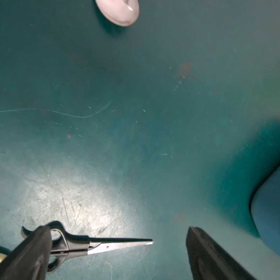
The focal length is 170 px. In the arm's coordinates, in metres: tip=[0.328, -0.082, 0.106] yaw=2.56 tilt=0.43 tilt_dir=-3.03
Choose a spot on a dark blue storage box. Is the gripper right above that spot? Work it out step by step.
Dark blue storage box: at (279, 200)
Where the gripper would land: (90, 175)
Offset right in the image ≈ 0.270 m
Offset up in the image ≈ -0.057 m
Image right, in the arm's axes = (cos(yaw), sin(yaw)) = (cos(2.56), sin(2.56)) = (-0.836, 0.549)
Image up, in the arm's axes = (-sin(yaw), cos(yaw)) = (-0.549, -0.836)
Move = offset right * image right + offset up * image up = 0.270 * (-0.836, 0.549) + (-0.057) * (-0.549, -0.836) = (-0.194, 0.196) m
New position = tip + move = (0.328, -0.082) + (-0.194, 0.196) = (0.134, 0.114) m
Distance to move = sqrt((-0.194)^2 + 0.196^2) = 0.276 m
Lined up (within 0.02 m)? 0.276 >= 0.02, so no
